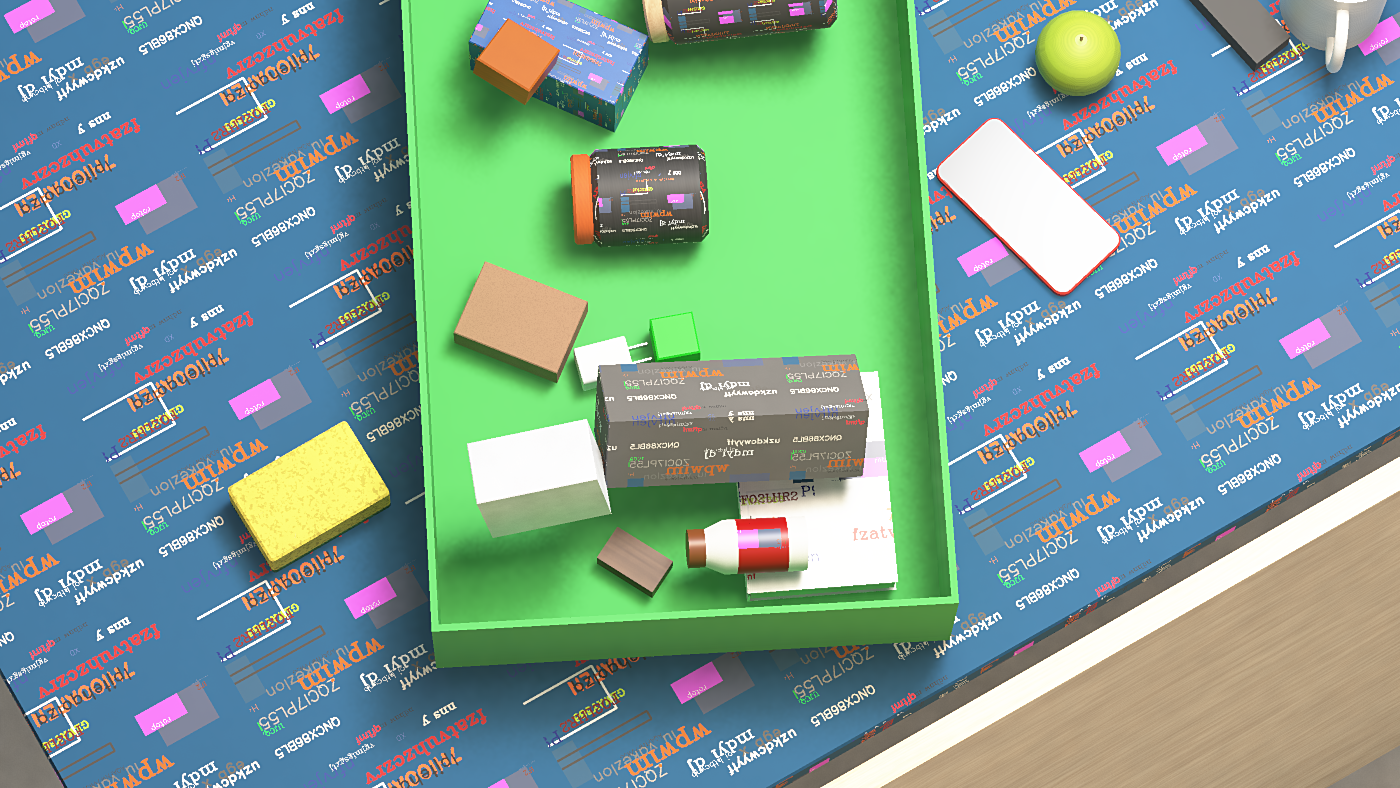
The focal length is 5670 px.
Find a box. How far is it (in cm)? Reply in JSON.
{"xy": [538, 478], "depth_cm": 427.5}
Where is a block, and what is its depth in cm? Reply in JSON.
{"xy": [516, 61], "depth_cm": 443.0}
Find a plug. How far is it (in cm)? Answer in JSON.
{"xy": [602, 356], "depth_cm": 444.3}
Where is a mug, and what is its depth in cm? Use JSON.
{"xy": [1332, 24], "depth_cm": 449.3}
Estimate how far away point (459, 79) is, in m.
4.530
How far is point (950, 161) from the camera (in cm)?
451.2
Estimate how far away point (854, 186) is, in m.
4.511
